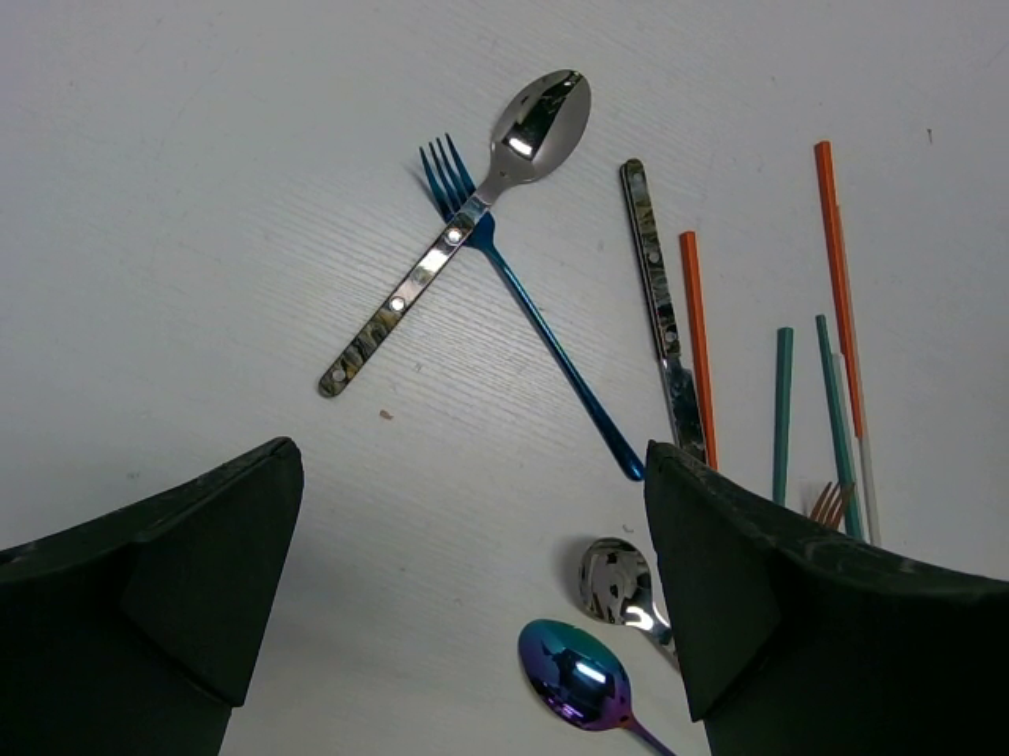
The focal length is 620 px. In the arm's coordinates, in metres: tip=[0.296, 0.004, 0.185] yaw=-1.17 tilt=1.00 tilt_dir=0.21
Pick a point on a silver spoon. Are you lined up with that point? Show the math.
Silver spoon: pixel (457, 229)
Spot straight below the gripper: (385, 444)
Offset right in the picture ≈ 0.033 m
Offset up in the picture ≈ 0.111 m
Picture right, in the arm's axes = (cos(yaw), sin(yaw)) = (cos(-1.17), sin(-1.17)) = (0.390, -0.921)
Picture up, in the arm's axes = (-sin(yaw), cos(yaw)) = (0.921, 0.390)
Move = offset right × picture right + offset up × picture up = 0.033 × (0.390, -0.921) + 0.111 × (0.921, 0.390) = (0.115, 0.013) m
Target = tip + move = (0.296, 0.004) + (0.115, 0.013) = (0.411, 0.017) m
Length of the move = √(0.115² + 0.013²) = 0.116 m
Lined up (within 0.02 m)? 0.116 ≥ 0.02, so no
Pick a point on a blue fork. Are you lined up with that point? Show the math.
Blue fork: pixel (530, 315)
Spot straight below the gripper: (385, 444)
Offset right in the picture ≈ 0.076 m
Offset up in the picture ≈ 0.070 m
Picture right, in the arm's axes = (cos(yaw), sin(yaw)) = (cos(-1.17), sin(-1.17)) = (0.390, -0.921)
Picture up, in the arm's axes = (-sin(yaw), cos(yaw)) = (0.921, 0.390)
Move = offset right × picture right + offset up × picture up = 0.076 × (0.390, -0.921) + 0.070 × (0.921, 0.390) = (0.094, -0.043) m
Target = tip + move = (0.296, 0.004) + (0.094, -0.043) = (0.390, -0.039) m
Length of the move = √(0.094² + (-0.043)²) = 0.103 m
Lined up (within 0.02 m)? 0.103 ≥ 0.02, so no
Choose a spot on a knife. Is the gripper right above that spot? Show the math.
Knife: pixel (658, 301)
Spot straight below the gripper: (385, 444)
Offset right in the picture ≈ 0.151 m
Offset up in the picture ≈ 0.082 m
Picture right, in the arm's axes = (cos(yaw), sin(yaw)) = (cos(-1.17), sin(-1.17)) = (0.390, -0.921)
Picture up, in the arm's axes = (-sin(yaw), cos(yaw)) = (0.921, 0.390)
Move = offset right × picture right + offset up × picture up = 0.151 × (0.390, -0.921) + 0.082 × (0.921, 0.390) = (0.134, -0.107) m
Target = tip + move = (0.296, 0.004) + (0.134, -0.107) = (0.430, -0.103) m
Length of the move = √(0.134² + (-0.107)²) = 0.171 m
Lined up (within 0.02 m)? 0.171 ≥ 0.02, so no
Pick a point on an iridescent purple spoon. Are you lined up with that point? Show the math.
Iridescent purple spoon: pixel (577, 674)
Spot straight below the gripper: (385, 444)
Offset right in the picture ≈ 0.102 m
Offset up in the picture ≈ -0.121 m
Picture right, in the arm's axes = (cos(yaw), sin(yaw)) = (cos(-1.17), sin(-1.17)) = (0.390, -0.921)
Picture up, in the arm's axes = (-sin(yaw), cos(yaw)) = (0.921, 0.390)
Move = offset right × picture right + offset up × picture up = 0.102 × (0.390, -0.921) + (-0.121) × (0.921, 0.390) = (-0.072, -0.141) m
Target = tip + move = (0.296, 0.004) + (-0.072, -0.141) = (0.224, -0.137) m
Length of the move = √((-0.072)² + (-0.141)²) = 0.158 m
Lined up (within 0.02 m)? 0.158 ≥ 0.02, so no
